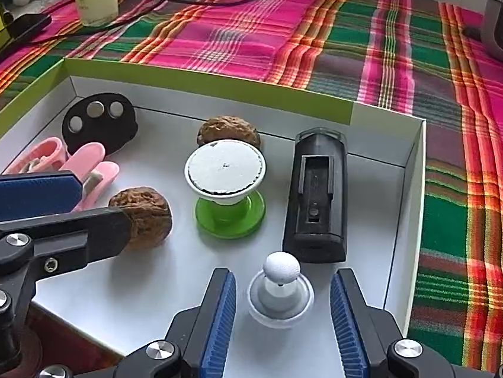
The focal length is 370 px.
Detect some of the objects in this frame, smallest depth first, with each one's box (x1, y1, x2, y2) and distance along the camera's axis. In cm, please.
white suction cup hook: [248, 252, 314, 328], 12.7 cm
brown walnut: [197, 116, 261, 148], 17.0 cm
black oval object: [62, 93, 138, 156], 19.3 cm

